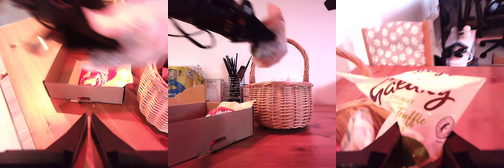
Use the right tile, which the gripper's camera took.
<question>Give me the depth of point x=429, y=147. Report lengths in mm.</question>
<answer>Roughly 88 millimeters.</answer>
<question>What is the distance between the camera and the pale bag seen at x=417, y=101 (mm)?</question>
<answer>Somewhere near 99 millimeters.</answer>
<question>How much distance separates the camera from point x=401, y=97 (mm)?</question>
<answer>104 millimeters, roughly.</answer>
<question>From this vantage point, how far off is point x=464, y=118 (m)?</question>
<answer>0.396 meters or so.</answer>
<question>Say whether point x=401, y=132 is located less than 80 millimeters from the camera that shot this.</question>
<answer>No</answer>
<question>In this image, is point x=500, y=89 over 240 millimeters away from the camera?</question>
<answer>Yes</answer>
